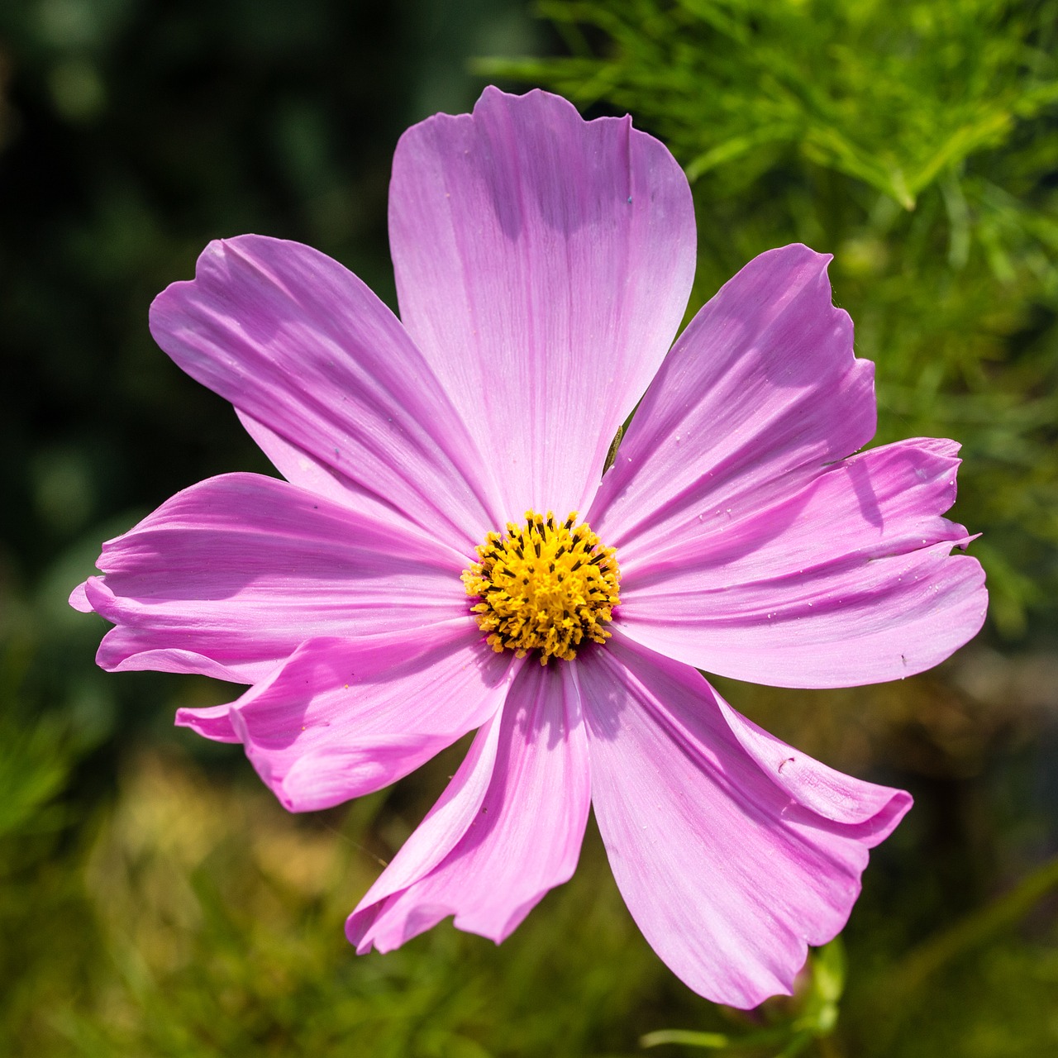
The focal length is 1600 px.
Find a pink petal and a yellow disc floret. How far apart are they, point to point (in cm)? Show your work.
Pink petal: at (539, 278), depth ≈ 13.2 cm
Yellow disc floret: at (543, 588), depth ≈ 13.4 cm
Difference across the image ≈ 2.6 cm
Depth difference = 13.4 − 13.2 = 0.2 cm
Straight-line distance = √(difference across the image² + depth difference²) = √(2.6² + 0.2²) = 2.6 cm
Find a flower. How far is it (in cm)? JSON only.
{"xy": [521, 578], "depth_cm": 13.5}
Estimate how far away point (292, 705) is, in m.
0.12
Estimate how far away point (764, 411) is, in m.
0.13
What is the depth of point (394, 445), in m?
0.14
